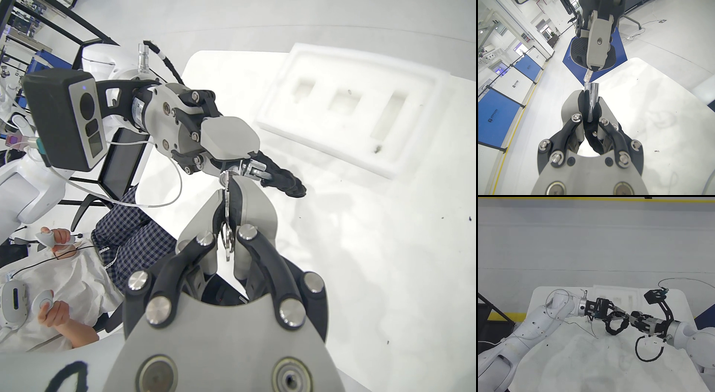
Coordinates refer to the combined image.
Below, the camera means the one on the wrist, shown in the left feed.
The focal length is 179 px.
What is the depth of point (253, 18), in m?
1.255
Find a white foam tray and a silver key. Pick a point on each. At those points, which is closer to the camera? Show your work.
White foam tray: pixel (357, 111), depth ≈ 33.8 cm
Silver key: pixel (226, 208), depth ≈ 11.7 cm
Depths: 11.7 < 33.8
Closer: silver key
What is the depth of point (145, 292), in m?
0.067
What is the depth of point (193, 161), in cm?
20.5
